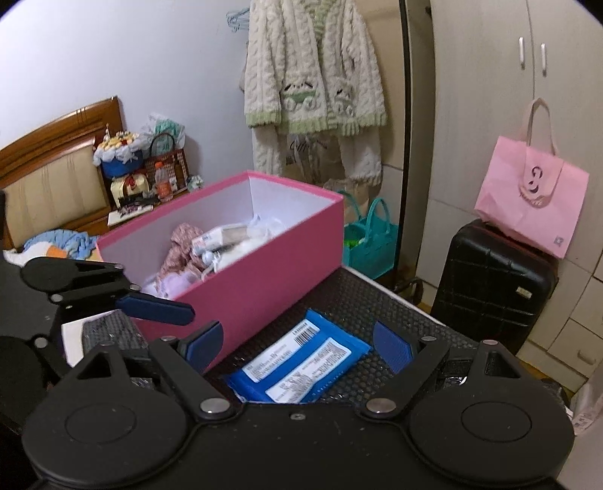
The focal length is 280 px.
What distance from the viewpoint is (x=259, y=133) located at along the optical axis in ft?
3.093

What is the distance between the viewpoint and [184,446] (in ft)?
0.132

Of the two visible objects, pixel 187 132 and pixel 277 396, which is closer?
pixel 277 396

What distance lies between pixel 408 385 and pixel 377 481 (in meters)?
0.034

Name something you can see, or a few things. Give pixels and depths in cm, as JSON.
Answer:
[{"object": "cluttered nightstand", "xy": [147, 181], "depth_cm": 113.9}, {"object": "teal bag", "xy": [371, 241], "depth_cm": 102.0}, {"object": "knitted cardigan", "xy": [317, 72], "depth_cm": 82.3}, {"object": "pink box", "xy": [264, 279], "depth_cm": 29.2}]

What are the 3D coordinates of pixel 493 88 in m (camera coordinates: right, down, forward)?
(0.589, -0.522, 0.563)

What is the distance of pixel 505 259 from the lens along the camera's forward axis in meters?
0.604

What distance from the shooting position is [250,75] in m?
0.790

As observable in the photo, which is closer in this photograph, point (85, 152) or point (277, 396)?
point (277, 396)

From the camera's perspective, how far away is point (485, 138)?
67.3 centimetres

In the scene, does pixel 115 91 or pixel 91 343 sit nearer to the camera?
pixel 91 343

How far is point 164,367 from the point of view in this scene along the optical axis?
0.232 ft

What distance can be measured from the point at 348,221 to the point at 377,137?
401mm

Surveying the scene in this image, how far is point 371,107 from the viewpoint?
0.928 meters

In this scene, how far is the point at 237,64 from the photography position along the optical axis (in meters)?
1.203

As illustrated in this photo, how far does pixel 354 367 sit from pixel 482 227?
702 millimetres

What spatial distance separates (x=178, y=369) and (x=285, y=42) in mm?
1029

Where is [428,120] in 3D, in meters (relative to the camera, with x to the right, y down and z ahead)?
(0.522, -0.567, 0.928)
